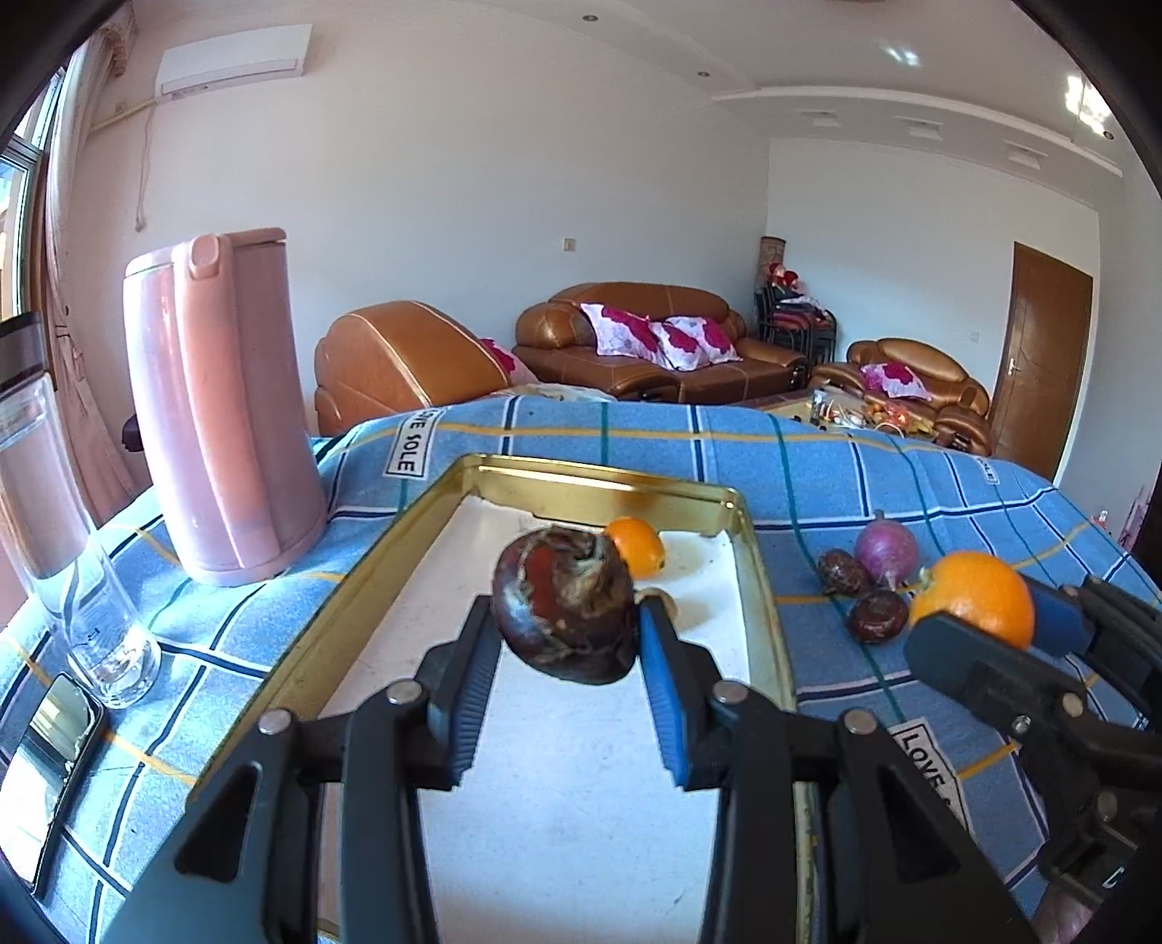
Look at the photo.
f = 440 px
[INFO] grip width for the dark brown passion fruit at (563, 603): 35 mm
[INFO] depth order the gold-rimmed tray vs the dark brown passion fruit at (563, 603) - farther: the gold-rimmed tray
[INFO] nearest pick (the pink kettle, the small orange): the pink kettle
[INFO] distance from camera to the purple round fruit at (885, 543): 248 mm
